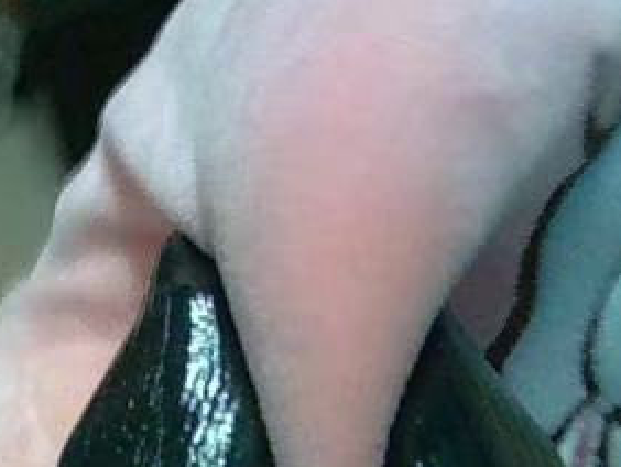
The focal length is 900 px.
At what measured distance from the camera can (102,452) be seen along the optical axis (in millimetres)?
63

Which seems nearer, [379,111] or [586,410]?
[379,111]

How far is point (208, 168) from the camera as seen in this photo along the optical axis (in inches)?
3.07

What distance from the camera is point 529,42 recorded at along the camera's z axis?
0.282 feet

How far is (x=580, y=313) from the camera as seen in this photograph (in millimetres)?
107

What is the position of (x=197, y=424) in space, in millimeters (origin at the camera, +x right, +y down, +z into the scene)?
(-8, 13, 63)

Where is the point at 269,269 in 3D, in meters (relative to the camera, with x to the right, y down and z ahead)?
(-0.003, 0.003, 0.069)

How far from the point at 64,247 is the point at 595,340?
0.266ft

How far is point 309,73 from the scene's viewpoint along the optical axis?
0.077 meters

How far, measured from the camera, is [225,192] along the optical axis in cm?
7.4

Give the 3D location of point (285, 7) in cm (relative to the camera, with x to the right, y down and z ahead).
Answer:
(-0.3, -2.3, 8.9)

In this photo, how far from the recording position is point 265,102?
77mm

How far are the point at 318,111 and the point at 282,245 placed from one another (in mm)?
12

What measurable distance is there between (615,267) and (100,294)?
0.241 feet

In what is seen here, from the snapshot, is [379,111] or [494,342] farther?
[494,342]

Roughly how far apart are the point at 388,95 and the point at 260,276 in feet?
0.062

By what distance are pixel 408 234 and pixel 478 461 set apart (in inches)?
0.67

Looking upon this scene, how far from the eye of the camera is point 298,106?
7.5 cm

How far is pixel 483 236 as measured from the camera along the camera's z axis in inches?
3.10

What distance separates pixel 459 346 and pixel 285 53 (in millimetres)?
30
